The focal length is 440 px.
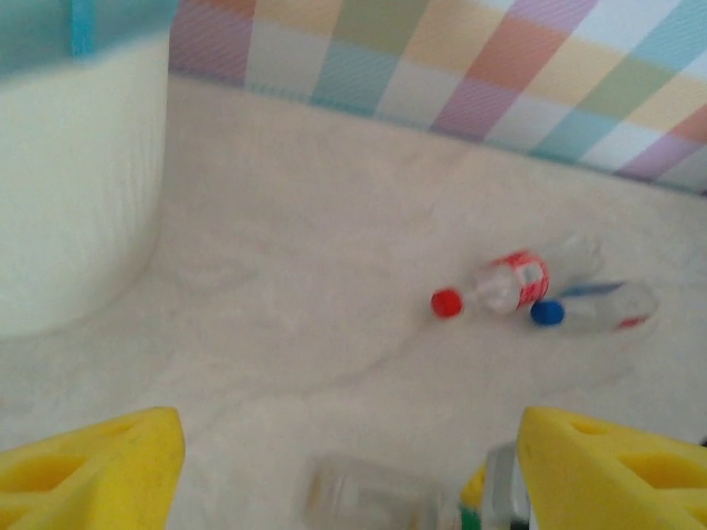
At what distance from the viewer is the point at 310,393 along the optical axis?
393 mm

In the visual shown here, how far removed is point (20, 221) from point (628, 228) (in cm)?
72.9

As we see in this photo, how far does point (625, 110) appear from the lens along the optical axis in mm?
604

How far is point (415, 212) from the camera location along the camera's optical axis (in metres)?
0.526

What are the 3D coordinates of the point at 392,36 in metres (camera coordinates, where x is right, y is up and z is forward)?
(0.052, 0.263, 0.494)

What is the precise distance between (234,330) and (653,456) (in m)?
0.361

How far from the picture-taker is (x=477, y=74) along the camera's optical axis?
544 mm

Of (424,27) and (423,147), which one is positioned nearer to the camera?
(424,27)

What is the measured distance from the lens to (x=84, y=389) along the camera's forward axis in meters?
0.338

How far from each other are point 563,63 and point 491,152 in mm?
139

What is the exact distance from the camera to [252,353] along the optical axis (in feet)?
1.285

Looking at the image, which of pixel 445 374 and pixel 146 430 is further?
pixel 445 374

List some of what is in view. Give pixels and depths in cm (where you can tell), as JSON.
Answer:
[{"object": "bin", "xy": [66, 188], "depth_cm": 20.5}, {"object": "clear bottle", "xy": [370, 497]}, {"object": "red-capped bottle", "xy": [514, 282], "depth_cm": 44.7}]

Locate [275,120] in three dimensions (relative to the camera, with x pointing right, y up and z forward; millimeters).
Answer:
(-86, 174, 517)

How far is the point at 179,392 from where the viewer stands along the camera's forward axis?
14.15 inches

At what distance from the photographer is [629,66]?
54.0 cm

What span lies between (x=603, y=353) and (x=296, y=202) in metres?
0.412

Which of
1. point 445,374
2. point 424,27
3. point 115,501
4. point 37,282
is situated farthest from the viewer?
point 424,27
